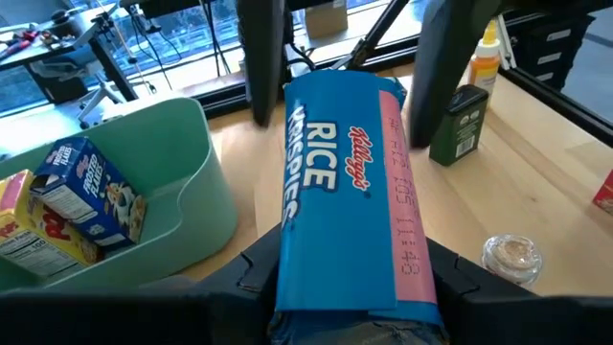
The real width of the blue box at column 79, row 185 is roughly eight centimetres.
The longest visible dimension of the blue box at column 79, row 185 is thirteen centimetres.
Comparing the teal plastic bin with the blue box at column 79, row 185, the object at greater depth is the teal plastic bin.
